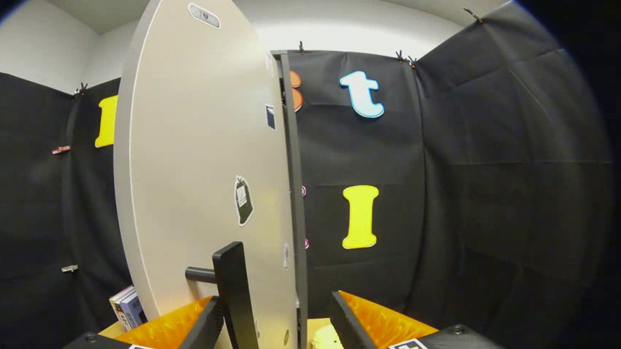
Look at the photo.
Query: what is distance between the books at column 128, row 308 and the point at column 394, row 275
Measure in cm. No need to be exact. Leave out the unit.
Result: 107
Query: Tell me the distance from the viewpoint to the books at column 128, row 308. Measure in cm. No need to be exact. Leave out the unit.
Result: 42
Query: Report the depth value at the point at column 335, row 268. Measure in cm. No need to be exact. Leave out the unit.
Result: 95
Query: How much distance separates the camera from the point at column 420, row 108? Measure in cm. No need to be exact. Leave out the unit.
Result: 101
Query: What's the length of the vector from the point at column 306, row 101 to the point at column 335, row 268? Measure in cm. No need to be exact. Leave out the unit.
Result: 83
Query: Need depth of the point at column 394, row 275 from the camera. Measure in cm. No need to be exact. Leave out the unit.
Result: 97
